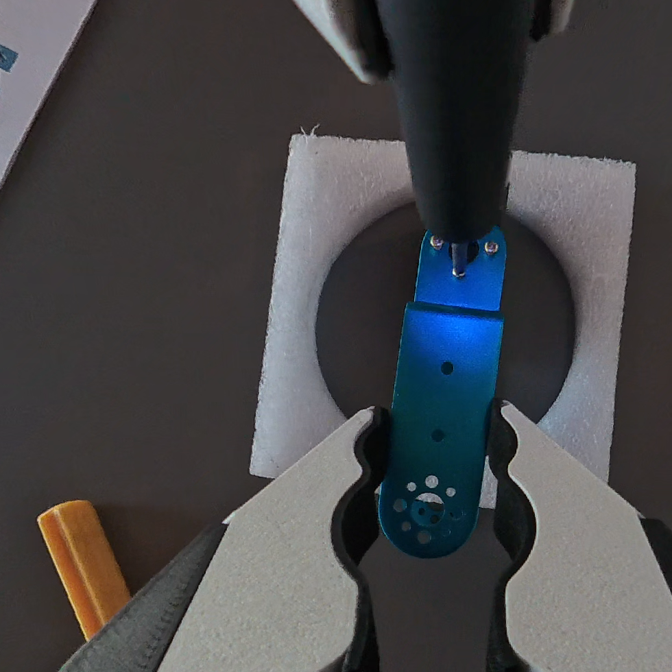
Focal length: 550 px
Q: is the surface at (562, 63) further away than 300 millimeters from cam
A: no
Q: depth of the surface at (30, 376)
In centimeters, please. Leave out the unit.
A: 22.8
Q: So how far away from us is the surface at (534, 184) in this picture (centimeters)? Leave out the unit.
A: 19.8
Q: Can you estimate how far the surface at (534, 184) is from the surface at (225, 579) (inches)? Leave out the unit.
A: 6.7
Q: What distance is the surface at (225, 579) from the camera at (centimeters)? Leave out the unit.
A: 8.2
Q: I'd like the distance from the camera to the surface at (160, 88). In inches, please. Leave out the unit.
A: 9.7
